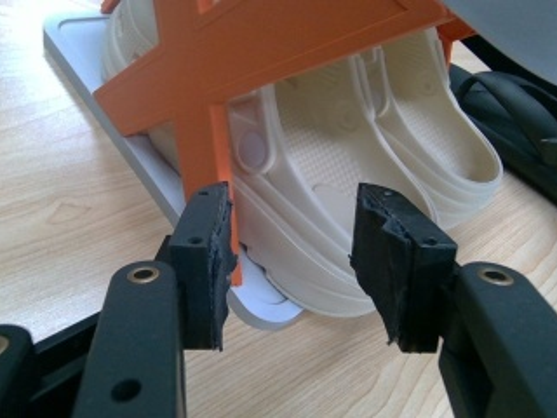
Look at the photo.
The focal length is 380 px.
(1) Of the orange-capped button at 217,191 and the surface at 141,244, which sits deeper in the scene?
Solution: no orange-capped button visible
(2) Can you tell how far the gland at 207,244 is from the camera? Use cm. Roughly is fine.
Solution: not visible
